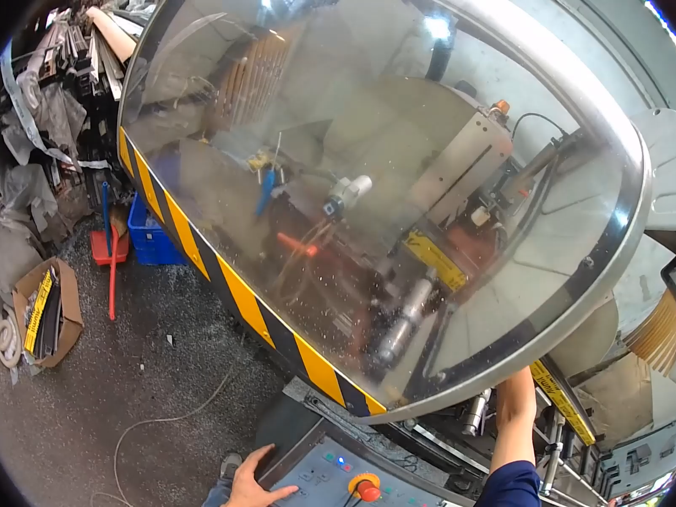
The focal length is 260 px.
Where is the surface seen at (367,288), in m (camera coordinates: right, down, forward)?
(0.071, 0.084, 0.614)

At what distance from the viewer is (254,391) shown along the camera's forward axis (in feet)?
4.132

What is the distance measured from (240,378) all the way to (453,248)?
4.176ft

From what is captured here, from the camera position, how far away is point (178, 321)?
4.167ft

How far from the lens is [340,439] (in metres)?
0.390

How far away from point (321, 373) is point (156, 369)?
1.306 metres

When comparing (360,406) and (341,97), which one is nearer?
(360,406)

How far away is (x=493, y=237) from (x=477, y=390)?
1.660 ft

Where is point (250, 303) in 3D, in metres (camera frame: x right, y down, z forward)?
(-0.118, 0.067, 0.333)

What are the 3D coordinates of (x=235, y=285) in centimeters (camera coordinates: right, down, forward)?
(-13.9, 4.3, 33.2)

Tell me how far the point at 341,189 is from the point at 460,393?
1.282 feet

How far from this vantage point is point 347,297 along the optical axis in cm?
62.8

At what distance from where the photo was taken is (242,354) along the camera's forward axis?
1.344 metres

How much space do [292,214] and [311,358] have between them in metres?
0.389

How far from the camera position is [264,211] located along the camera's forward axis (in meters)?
0.696

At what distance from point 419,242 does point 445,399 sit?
0.501m

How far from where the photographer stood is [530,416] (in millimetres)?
270

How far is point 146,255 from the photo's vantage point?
131.0 centimetres

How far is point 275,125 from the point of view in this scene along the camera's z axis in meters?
0.854
